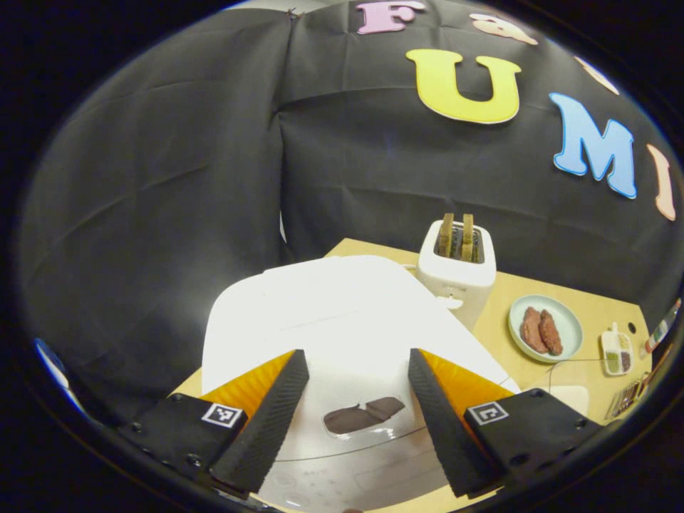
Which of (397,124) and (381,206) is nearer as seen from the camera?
(397,124)

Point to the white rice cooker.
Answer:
[332, 320]

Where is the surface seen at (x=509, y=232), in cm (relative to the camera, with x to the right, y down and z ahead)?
(42.0, -7.1, 45.6)

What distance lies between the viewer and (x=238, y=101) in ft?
1.491

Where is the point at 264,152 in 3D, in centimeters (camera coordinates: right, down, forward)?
(-24.1, -36.0, 60.3)

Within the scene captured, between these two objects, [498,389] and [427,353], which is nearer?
[498,389]

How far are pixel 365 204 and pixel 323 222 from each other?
17.1cm

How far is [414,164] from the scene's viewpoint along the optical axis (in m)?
0.503

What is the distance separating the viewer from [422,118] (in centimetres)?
42.8

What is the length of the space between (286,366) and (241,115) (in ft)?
2.283

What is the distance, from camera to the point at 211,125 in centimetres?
43.4

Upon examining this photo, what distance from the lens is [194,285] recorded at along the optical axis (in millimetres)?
547

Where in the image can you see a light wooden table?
(610,320)

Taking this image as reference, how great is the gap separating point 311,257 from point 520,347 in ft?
2.438

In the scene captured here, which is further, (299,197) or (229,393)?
(299,197)

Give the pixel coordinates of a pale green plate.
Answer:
(563, 329)

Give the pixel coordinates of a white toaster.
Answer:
(457, 274)

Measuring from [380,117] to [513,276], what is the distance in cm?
58.9

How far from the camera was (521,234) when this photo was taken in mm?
440

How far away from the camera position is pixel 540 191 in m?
0.361

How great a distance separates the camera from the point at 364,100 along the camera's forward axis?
463mm
